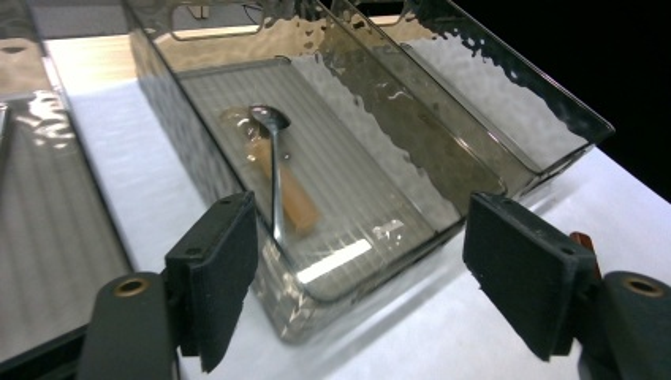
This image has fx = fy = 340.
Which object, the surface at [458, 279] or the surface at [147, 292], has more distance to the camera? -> The surface at [458, 279]
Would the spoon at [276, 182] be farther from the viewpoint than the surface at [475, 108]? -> No
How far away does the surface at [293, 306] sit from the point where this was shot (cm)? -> 15.8 cm
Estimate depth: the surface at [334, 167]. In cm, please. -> 29.1 cm
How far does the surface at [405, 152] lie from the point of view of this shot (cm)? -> 27.7 cm
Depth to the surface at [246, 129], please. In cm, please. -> 29.0 cm
